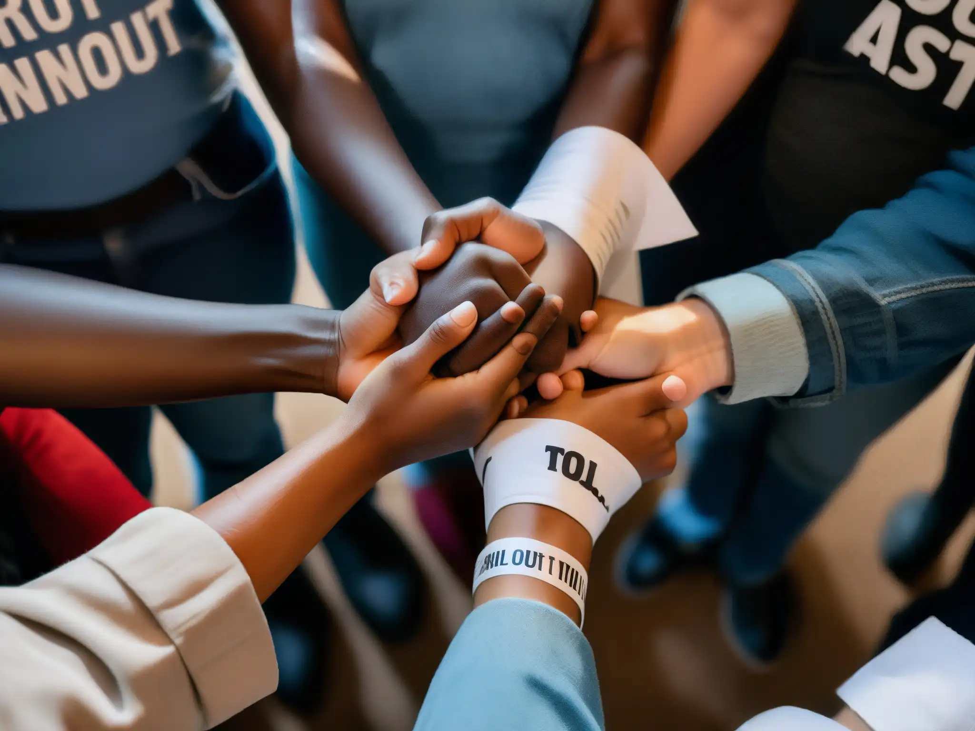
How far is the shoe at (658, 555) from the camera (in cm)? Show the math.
Edge pixels: (617, 586), (714, 542)
Physical size across the view ≈ 17.1 cm
Size in pixels = √((714 − 617)² + (586 − 542)²) = 107 px
Focal length ≈ 670 px
Distance from the camera = focal length × physical size ÷ size in pixels = 670 × 17.1 ÷ 107 = 107.1 cm
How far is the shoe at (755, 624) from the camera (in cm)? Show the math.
Edge pixels: (760, 583), (760, 667)
Physical size across the view ≈ 12.6 cm
Size in pixels = 667 − 583 = 84 px
Distance from the camera = focal length × physical size ÷ size in pixels = 670 × 12.6 ÷ 84 = 100.5 cm
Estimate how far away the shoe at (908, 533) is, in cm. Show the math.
Edge pixels: (912, 493), (912, 584)
Physical size across the view ≈ 14.9 cm
Size in pixels = 584 − 493 = 91 px
Distance from the camera = focal length × physical size ÷ size in pixels = 670 × 14.9 ÷ 91 = 109.7 cm
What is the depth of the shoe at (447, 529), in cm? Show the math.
Edge pixels: (445, 462), (466, 585)
Physical size across the view ≈ 21.2 cm
Size in pixels = √((466 − 445)² + (585 − 462)²) = 125 px
Distance from the camera = focal length × physical size ÷ size in pixels = 670 × 21.2 ÷ 125 = 113.6 cm
